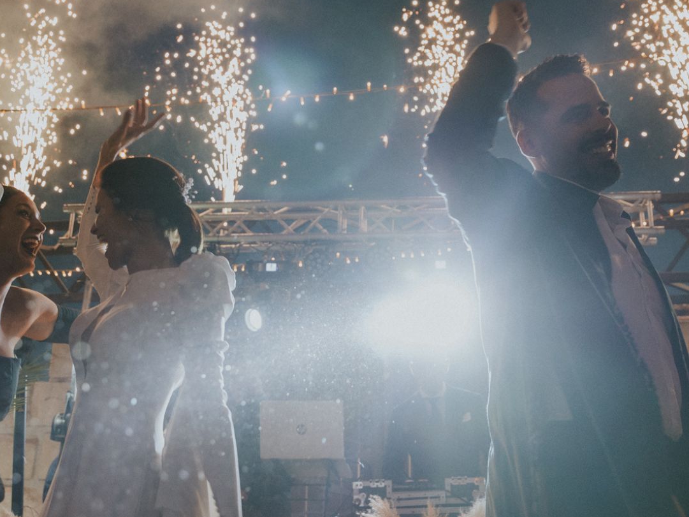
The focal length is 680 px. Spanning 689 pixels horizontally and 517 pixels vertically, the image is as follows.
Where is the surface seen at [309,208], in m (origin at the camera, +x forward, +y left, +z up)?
(11.37, 0.58, 0.86)

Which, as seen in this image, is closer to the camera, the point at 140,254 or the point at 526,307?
the point at 526,307

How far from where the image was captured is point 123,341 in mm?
2073

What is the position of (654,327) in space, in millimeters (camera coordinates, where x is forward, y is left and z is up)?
(1548, -715, -157)

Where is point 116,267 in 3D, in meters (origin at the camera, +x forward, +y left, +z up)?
(2.32, 0.76, -0.02)

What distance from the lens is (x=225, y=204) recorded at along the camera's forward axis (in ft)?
36.2

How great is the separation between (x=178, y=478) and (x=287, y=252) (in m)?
10.5

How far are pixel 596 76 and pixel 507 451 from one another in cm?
880

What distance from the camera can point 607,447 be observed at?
139cm

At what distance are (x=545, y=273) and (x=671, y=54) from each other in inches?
241

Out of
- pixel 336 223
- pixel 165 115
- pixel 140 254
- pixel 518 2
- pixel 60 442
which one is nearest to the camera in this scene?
pixel 518 2

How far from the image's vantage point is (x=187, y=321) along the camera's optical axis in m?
2.11

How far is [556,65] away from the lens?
5.99ft

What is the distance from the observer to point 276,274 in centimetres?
1405

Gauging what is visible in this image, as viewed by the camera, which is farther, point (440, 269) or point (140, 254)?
point (440, 269)

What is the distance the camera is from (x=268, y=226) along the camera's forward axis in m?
12.0

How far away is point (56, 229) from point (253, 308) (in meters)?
4.13

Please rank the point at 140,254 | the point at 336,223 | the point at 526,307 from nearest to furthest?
1. the point at 526,307
2. the point at 140,254
3. the point at 336,223

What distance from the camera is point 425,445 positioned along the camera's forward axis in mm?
12493

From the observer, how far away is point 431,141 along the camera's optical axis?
5.40 ft

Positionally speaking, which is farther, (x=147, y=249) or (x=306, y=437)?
(x=306, y=437)

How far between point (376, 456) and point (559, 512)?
13040 millimetres

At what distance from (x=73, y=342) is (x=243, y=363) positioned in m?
12.3
